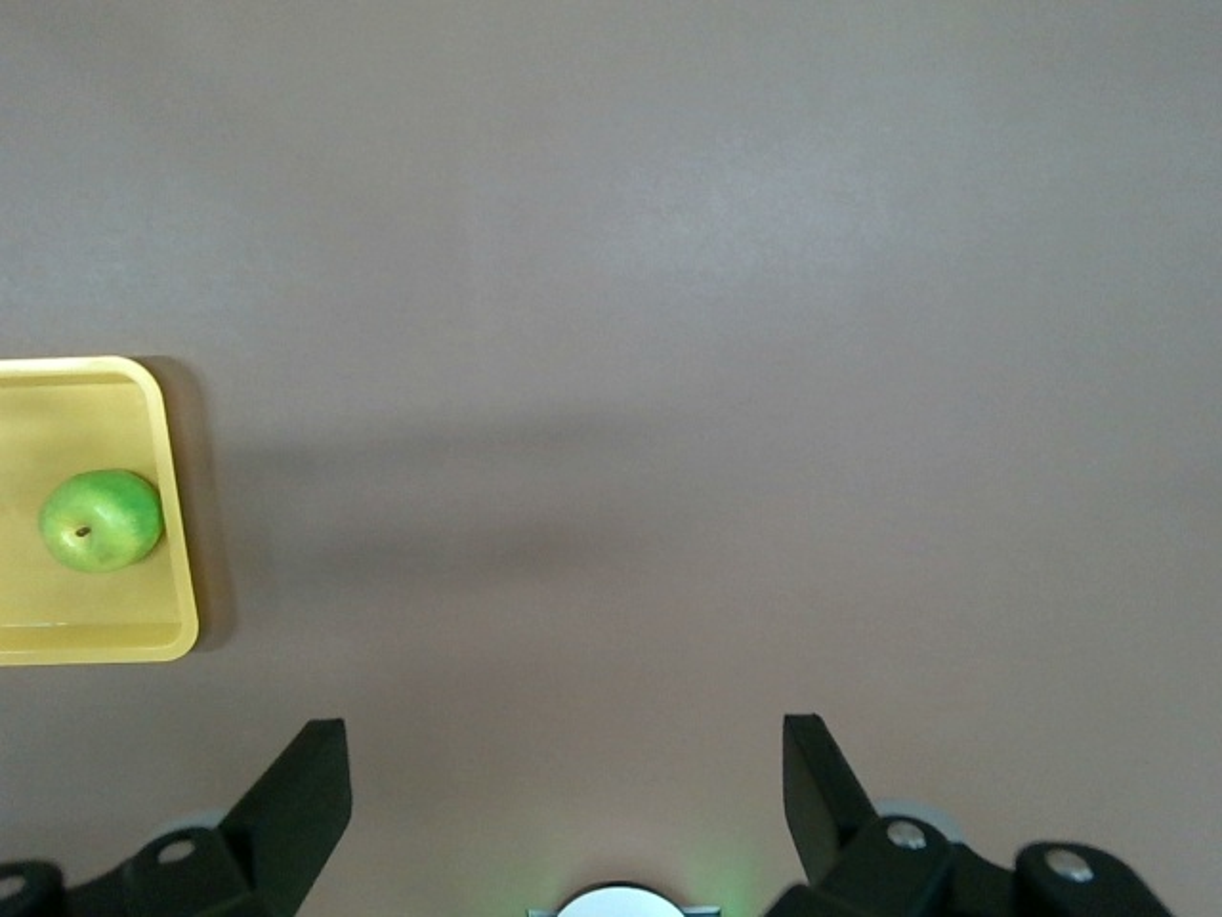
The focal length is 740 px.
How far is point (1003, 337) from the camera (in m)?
0.587
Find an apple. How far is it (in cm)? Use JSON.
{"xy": [100, 520], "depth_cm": 57.0}
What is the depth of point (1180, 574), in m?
0.622
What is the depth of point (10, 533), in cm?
64.1
